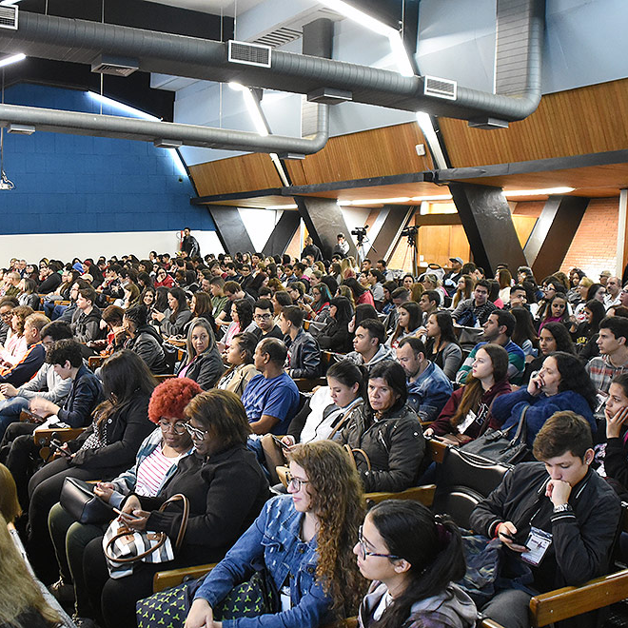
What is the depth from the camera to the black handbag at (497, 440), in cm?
337.9
